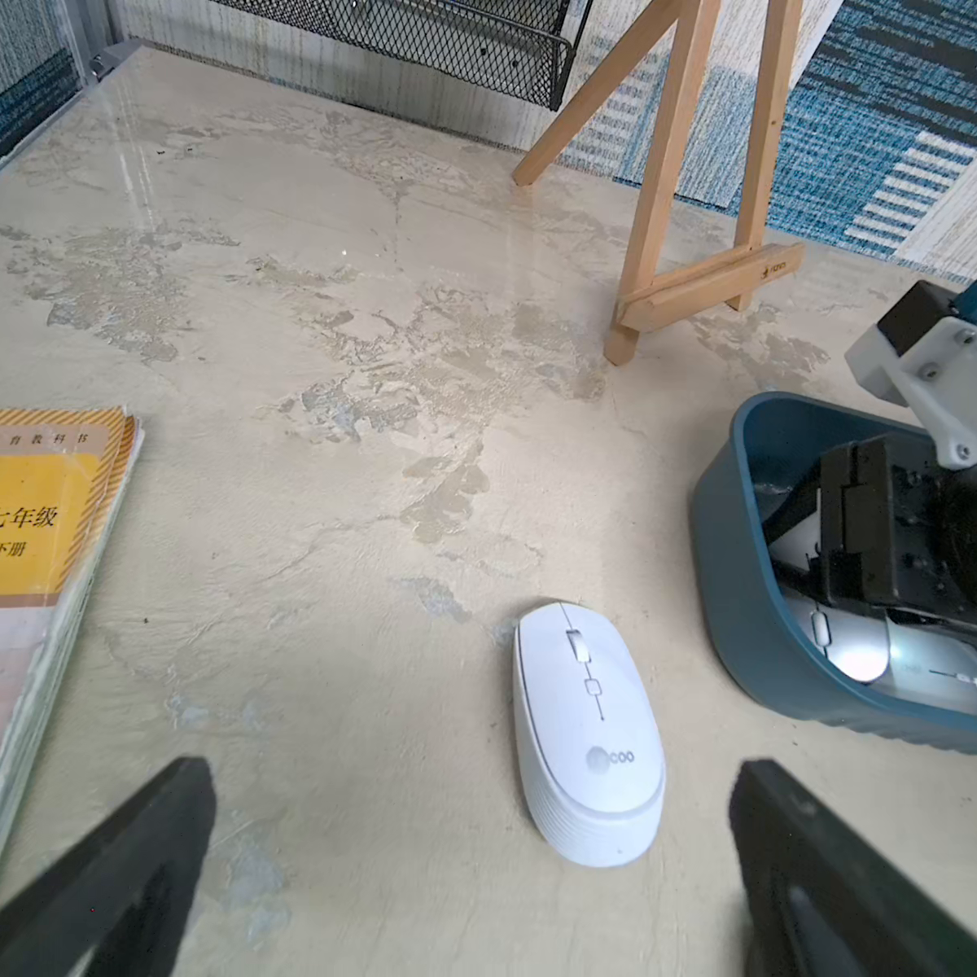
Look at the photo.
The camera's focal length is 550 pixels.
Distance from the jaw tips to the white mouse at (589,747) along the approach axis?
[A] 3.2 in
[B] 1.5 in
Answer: [A]
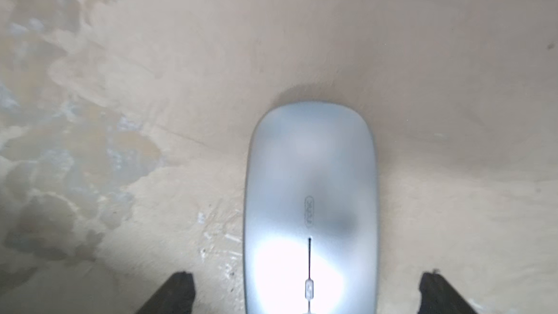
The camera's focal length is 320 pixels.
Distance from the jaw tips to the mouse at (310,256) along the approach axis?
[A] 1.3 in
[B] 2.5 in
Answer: [A]
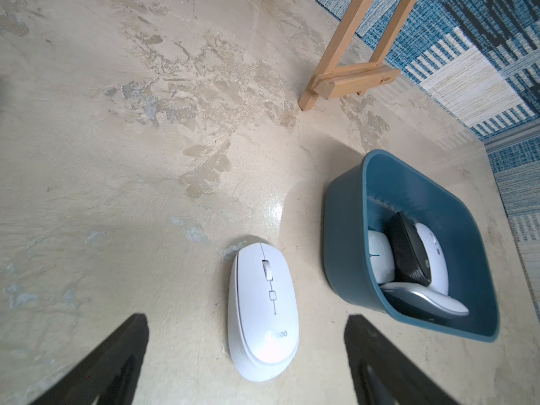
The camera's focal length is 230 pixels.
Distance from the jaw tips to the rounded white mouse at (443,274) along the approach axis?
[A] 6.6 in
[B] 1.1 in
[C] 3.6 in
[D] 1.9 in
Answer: [A]
